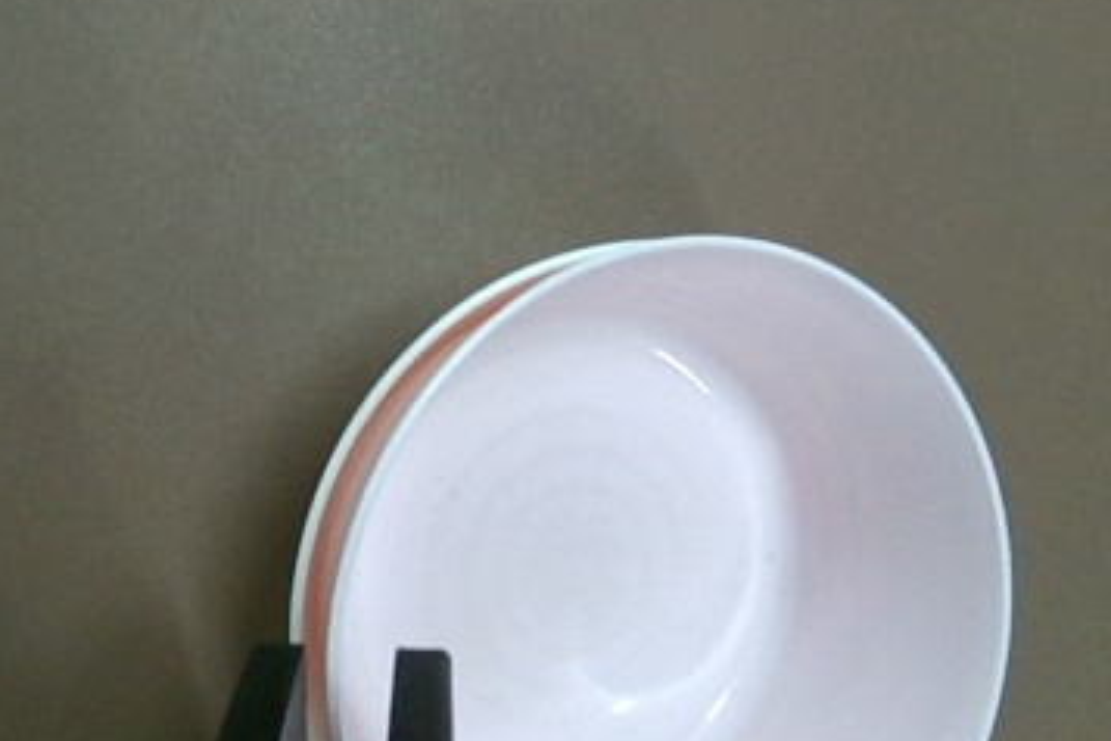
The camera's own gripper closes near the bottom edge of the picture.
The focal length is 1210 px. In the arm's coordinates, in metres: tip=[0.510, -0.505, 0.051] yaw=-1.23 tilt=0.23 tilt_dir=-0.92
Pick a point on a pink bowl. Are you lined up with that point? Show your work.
Pink bowl: at (664, 568)
Going straight down, the gripper lands at: (347, 720)
Error right in the image ≈ 0.067 m
Error up in the image ≈ 0.003 m
Image right, in the arm's axes = (cos(yaw), sin(yaw)) = (cos(-1.23), sin(-1.23)) = (0.334, -0.942)
Image up, in the arm's axes = (-sin(yaw), cos(yaw)) = (0.942, 0.334)
Move = error right × image right + error up × image up = 0.067 × (0.334, -0.942) + 0.003 × (0.942, 0.334) = (0.025, -0.062) m
Goal = tip + move = (0.510, -0.505) + (0.025, -0.062) = (0.535, -0.567) m
Distance to move = √(0.025² + (-0.062)²) = 0.067 m
Lined up (within 0.02 m)? 0.067 ≥ 0.02, so no
